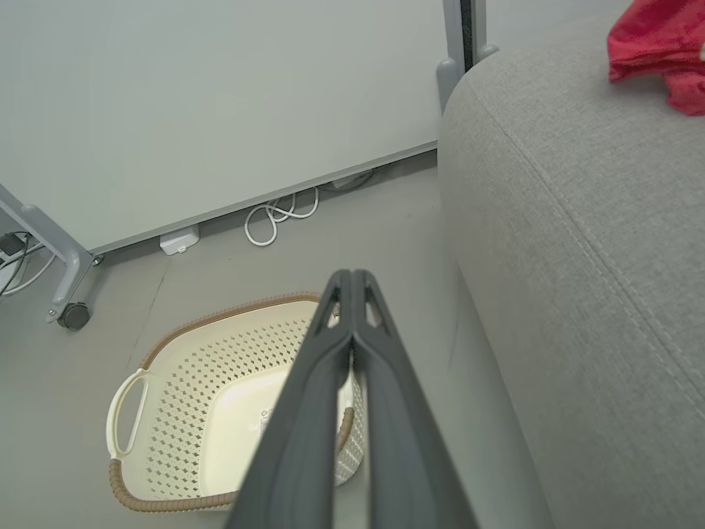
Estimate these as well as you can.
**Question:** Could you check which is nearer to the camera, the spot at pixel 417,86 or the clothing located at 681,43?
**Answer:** the clothing located at 681,43

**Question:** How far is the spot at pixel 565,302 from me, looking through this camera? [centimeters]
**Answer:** ~21.0cm

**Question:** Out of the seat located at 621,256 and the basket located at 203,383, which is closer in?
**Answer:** the seat

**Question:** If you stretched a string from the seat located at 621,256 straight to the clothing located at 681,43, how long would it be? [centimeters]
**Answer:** ~14.2cm

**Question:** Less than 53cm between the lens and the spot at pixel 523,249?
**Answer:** yes

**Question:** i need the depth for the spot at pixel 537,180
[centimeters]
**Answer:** ~25.0cm

